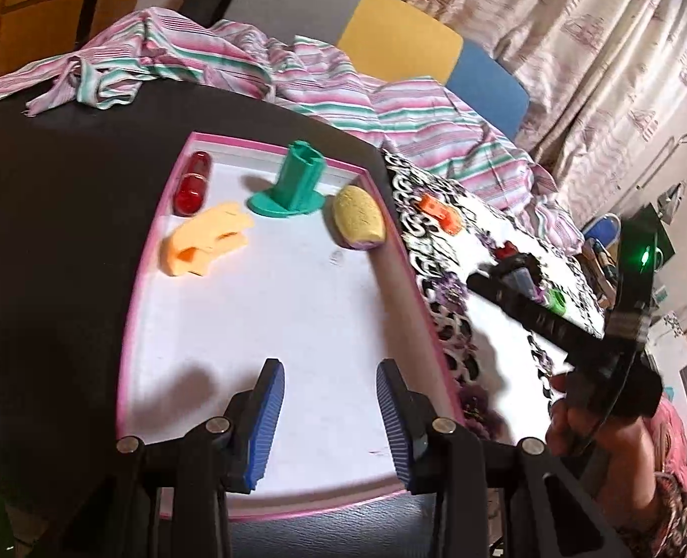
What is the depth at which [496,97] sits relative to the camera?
2.909 feet

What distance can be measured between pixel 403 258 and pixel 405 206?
6.37 inches

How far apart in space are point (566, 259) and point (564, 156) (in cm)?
69.3

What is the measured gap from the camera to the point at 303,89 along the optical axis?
564mm

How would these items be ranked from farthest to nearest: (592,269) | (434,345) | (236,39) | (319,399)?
(592,269) → (236,39) → (434,345) → (319,399)

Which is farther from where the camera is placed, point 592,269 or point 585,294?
point 592,269

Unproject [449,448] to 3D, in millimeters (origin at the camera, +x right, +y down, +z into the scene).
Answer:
(28, 43, 67)

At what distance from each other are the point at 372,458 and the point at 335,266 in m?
0.149

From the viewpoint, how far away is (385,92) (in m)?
0.693

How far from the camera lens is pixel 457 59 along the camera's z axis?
2.618 feet

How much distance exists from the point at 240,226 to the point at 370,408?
0.487 feet

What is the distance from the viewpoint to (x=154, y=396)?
0.425ft

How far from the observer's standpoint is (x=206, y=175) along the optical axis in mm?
225

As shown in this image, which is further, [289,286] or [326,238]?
[326,238]

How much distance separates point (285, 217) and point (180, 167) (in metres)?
0.101

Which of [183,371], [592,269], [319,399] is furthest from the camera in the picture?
[592,269]

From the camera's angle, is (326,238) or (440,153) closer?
(326,238)

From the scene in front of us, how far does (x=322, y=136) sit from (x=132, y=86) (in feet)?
0.986

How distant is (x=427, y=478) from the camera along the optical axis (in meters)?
0.064

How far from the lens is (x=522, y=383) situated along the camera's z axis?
273 mm

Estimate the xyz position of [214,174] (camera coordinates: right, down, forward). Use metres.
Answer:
(-0.119, -0.098, 0.256)

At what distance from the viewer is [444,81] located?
835 mm

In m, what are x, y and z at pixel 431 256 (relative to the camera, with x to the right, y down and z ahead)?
(0.099, -0.025, 0.333)
